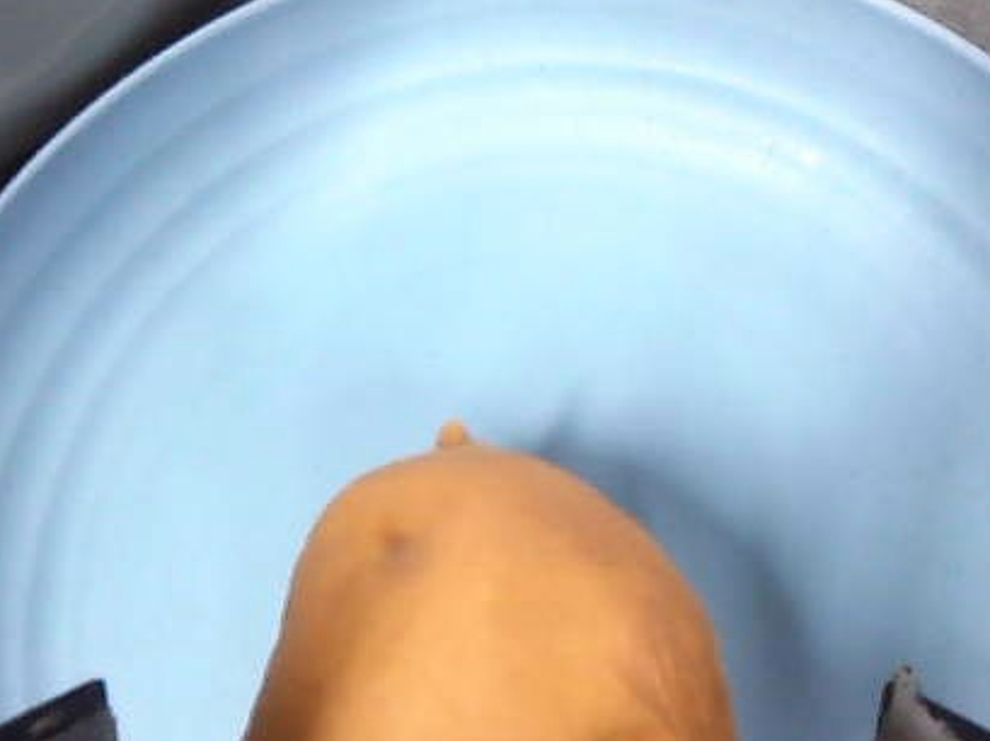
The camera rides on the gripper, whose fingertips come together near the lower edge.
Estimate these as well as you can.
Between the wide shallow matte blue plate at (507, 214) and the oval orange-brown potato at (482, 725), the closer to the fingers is the oval orange-brown potato.
